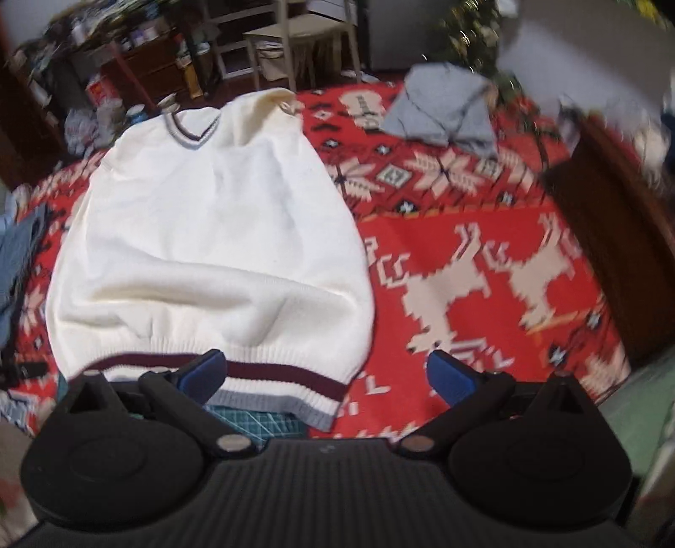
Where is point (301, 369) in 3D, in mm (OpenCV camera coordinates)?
(-20, 74, 242)

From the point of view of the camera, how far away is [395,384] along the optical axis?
0.237 m

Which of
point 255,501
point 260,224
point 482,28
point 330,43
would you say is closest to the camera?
point 255,501

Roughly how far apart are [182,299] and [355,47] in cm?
131.9

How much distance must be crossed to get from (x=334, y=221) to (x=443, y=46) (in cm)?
167.2

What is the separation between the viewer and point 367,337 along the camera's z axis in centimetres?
25.2

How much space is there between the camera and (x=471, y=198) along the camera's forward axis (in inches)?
12.88

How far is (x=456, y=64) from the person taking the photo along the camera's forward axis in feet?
3.935

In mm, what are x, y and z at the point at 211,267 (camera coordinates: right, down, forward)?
(-99, -8, 261)

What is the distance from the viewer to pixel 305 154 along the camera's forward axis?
375 millimetres

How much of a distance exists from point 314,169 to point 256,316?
0.200m

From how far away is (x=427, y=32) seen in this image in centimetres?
127.2

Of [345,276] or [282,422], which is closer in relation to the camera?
[282,422]

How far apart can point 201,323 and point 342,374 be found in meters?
0.135

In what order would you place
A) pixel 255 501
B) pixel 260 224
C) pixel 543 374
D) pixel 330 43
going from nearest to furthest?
pixel 255 501 → pixel 543 374 → pixel 260 224 → pixel 330 43

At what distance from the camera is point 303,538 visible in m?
0.033

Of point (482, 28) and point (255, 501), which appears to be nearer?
point (255, 501)

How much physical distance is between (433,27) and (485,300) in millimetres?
1755

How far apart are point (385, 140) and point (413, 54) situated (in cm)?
153.7

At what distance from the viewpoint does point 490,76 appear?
1.152 metres

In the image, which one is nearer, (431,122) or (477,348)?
(477,348)

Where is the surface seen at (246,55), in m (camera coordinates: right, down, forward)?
(-0.513, -1.429, 1.606)

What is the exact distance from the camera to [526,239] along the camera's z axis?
0.292m
